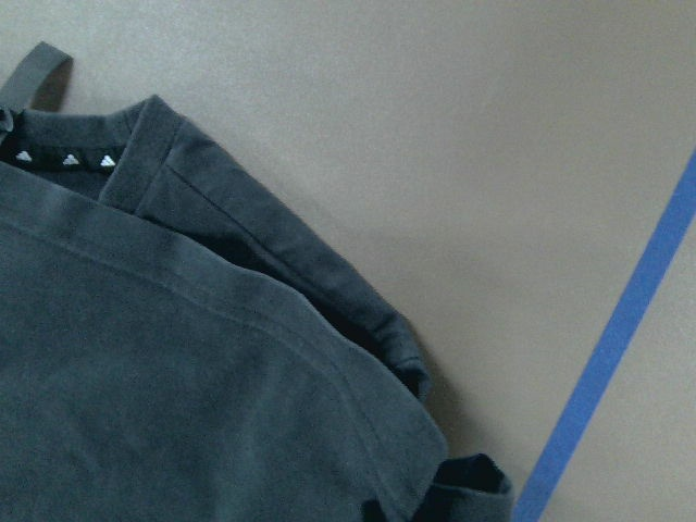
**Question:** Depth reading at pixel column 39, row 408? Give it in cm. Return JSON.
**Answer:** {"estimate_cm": 21.1}

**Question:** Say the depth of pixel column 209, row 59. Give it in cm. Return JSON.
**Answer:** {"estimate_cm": 21.0}

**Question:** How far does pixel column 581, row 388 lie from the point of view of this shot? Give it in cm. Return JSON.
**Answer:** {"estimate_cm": 19.6}

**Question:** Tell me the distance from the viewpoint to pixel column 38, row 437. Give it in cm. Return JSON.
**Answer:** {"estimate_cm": 21.1}

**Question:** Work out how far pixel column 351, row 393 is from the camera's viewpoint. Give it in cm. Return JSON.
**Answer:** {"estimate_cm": 18.0}

